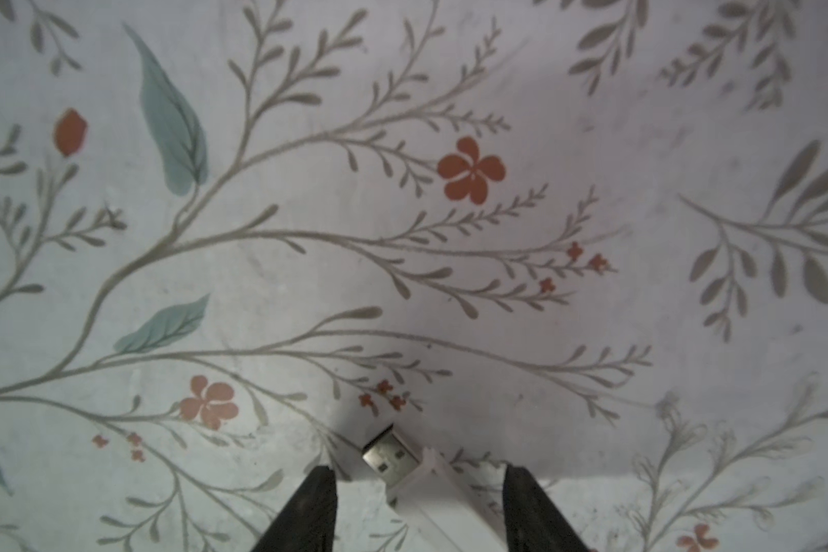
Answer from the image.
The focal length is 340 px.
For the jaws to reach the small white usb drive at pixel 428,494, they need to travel 0.2 cm right, 0.1 cm down and 0.1 cm back.
